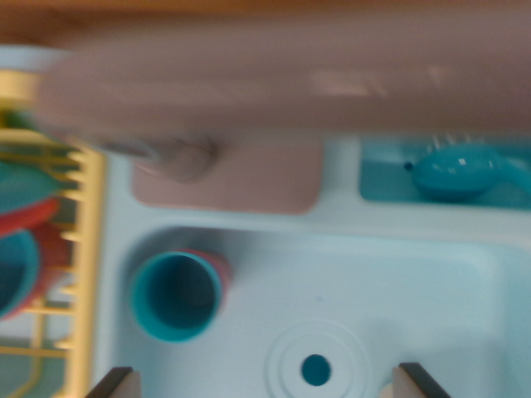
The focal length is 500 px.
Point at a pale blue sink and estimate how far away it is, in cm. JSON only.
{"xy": [415, 282], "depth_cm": 29.5}
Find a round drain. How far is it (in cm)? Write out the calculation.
Position in the image: (314, 369)
Endpoints: (301, 370), (330, 370)
Span in the image = 330 − 301 = 29 px
True span ≈ 1.7 cm
Distance = focal length × true span / span in the image = 500 × 1.7 / 29 = 29.3 cm
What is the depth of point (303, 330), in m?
0.298
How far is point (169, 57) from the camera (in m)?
0.067
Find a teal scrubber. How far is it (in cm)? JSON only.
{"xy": [456, 169], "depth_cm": 23.8}
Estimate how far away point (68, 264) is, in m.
0.285
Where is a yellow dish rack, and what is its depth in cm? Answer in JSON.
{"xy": [82, 248], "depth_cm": 23.3}
